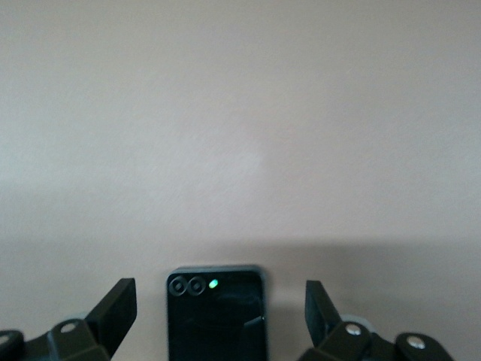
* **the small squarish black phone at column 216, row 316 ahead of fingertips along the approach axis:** 4.4 cm
